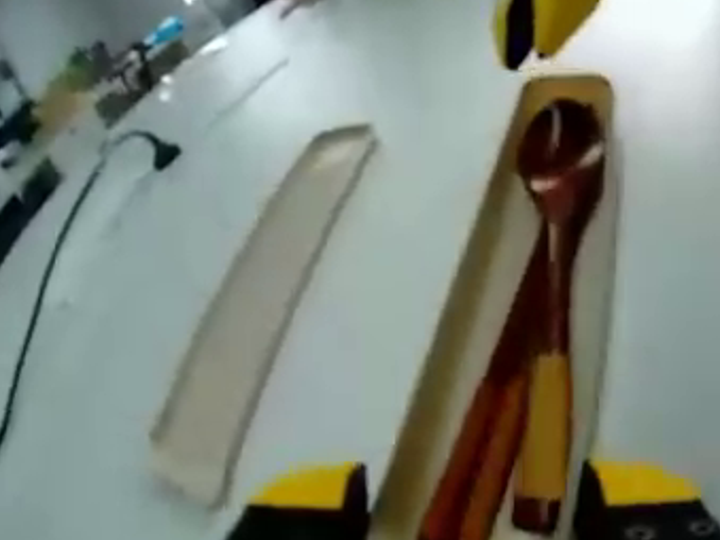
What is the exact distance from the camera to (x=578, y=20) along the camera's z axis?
16.4cm

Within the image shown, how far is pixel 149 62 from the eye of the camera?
2.668 m

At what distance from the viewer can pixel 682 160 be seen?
0.165m

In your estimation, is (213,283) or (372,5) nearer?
(213,283)

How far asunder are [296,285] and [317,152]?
0.125 m

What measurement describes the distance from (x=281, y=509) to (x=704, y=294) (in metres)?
0.151

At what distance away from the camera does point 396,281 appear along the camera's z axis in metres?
0.194

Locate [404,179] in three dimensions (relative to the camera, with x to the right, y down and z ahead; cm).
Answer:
(2.4, -4.9, 24.1)

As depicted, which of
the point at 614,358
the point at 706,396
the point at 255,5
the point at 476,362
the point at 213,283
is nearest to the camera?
the point at 706,396

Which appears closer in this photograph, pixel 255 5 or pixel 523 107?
pixel 523 107

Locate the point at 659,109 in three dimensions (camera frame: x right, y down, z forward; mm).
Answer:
(162, -93, 195)

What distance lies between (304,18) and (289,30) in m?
0.067

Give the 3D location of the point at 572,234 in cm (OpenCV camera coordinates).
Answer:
(8.2, -1.4, 15.9)

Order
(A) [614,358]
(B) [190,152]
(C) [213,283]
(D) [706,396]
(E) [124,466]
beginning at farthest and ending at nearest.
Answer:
(B) [190,152] > (C) [213,283] > (E) [124,466] > (A) [614,358] > (D) [706,396]

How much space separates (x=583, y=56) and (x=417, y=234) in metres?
0.194

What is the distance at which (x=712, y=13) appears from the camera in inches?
9.82

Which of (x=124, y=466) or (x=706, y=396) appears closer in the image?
(x=706, y=396)

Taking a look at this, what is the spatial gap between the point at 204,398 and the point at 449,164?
0.174m

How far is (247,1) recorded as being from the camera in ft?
5.036

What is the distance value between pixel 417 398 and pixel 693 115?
8.15 inches

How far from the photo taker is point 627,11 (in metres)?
0.294

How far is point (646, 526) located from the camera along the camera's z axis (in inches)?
2.52

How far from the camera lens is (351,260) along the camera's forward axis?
0.216 m
